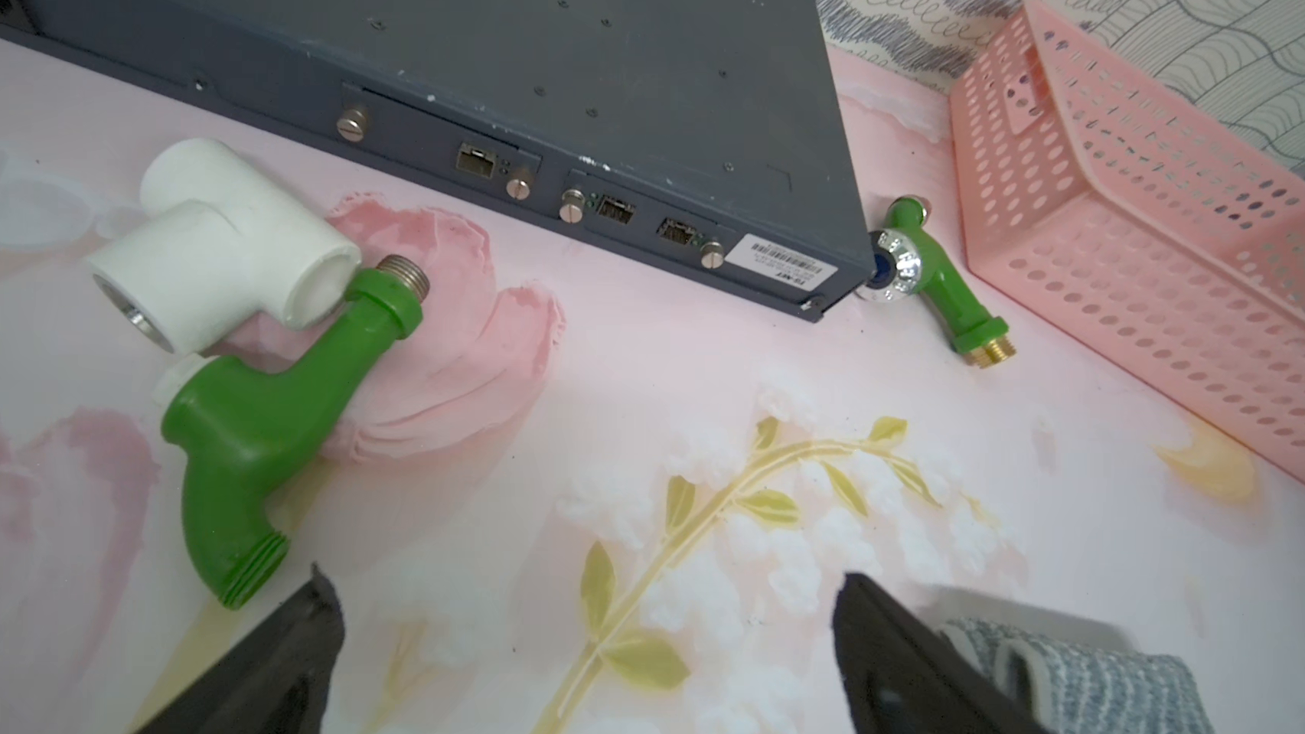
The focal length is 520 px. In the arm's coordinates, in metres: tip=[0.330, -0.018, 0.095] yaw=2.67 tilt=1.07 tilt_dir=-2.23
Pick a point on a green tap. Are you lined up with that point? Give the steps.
Green tap: at (259, 422)
Where the gripper would land if lowered vertically: (502, 630)
Error right in the picture: about -0.079 m
Error up in the picture: about 0.047 m
Picture right, in the arm's axes = (cos(yaw), sin(yaw)) = (cos(2.67), sin(2.67)) = (-0.891, 0.454)
Picture up, in the arm's axes = (-sin(yaw), cos(yaw)) = (-0.454, -0.891)
Move = error right * picture right + error up * picture up = -0.079 * (-0.891, 0.454) + 0.047 * (-0.454, -0.891) = (0.049, -0.078) m
New position = tip + move = (0.330, -0.018) + (0.049, -0.078) = (0.379, -0.096) m
Length of the move = sqrt(0.049^2 + (-0.078)^2) = 0.092 m
Lined up (within 0.02 m)? 0.092 >= 0.02, so no
